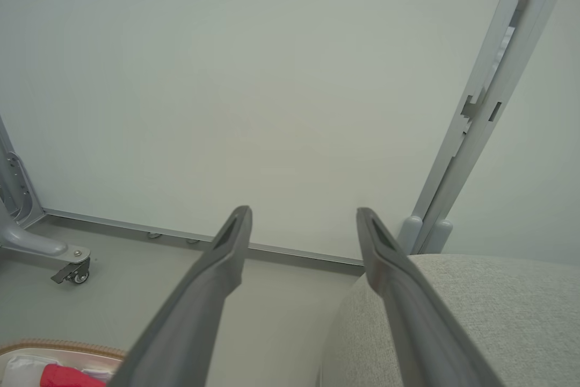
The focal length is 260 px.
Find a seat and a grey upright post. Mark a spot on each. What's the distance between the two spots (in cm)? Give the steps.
Seat: pixel (515, 317), depth ~ 23.9 cm
Grey upright post: pixel (466, 140), depth ~ 49.3 cm
Gap in the image plane ~ 24.9 cm
Depth gap = 49.3 - 23.9 = 25.4 cm
Total distance = sqrt(gap in the image plane**2 + depth gap**2) = sqrt(24.9**2 + 25.4**2) = 35.6 cm
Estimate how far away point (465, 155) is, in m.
0.509
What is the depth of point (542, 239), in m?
0.582
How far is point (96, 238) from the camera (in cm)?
71.8
